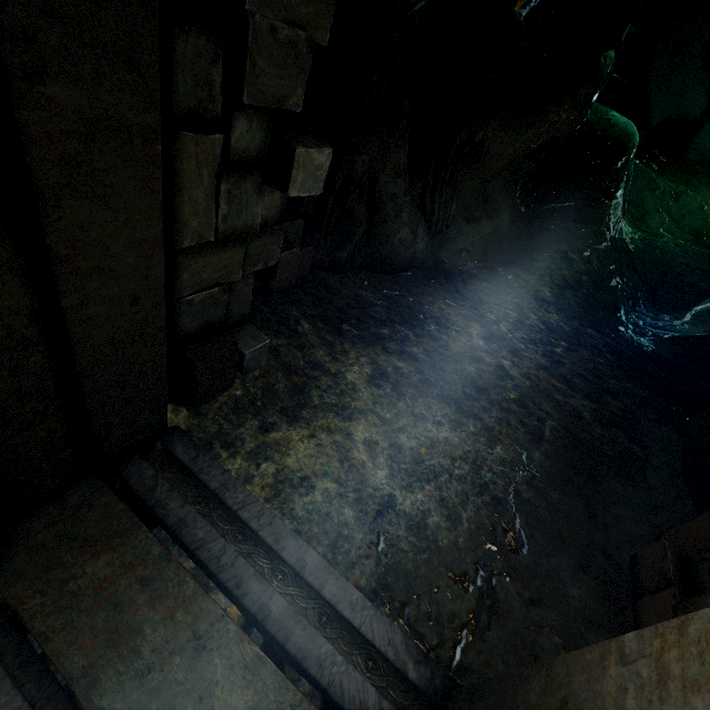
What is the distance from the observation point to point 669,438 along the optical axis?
458 centimetres

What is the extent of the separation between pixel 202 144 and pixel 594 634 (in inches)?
157

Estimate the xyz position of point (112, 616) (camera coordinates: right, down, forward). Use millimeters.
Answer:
(-1224, 1319, 1792)

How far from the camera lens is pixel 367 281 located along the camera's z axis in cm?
598

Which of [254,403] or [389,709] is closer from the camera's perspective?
[389,709]

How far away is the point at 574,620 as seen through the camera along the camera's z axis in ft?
8.27

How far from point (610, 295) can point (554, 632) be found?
902 cm

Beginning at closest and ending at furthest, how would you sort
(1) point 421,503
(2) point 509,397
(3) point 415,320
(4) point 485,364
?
(1) point 421,503 < (2) point 509,397 < (4) point 485,364 < (3) point 415,320

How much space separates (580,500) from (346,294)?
3.77 meters

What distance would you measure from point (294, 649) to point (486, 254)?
8.71 m

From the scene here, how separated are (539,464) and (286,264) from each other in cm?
336

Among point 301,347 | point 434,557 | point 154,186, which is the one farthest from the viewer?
point 301,347

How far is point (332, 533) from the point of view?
8.36ft

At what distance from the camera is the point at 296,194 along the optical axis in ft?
7.69

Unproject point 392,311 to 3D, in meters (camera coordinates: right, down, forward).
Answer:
(0.56, -0.66, 5.36)

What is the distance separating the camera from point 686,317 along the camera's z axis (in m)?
9.38

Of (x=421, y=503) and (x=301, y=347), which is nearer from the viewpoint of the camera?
(x=421, y=503)

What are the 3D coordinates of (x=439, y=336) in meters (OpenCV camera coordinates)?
(1.23, -0.27, 5.15)

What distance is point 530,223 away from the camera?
1008 cm

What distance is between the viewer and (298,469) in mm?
2838

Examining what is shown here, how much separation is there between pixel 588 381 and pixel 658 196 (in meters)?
16.5

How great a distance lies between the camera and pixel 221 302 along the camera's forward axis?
2664 mm

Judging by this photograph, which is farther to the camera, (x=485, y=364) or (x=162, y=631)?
(x=485, y=364)
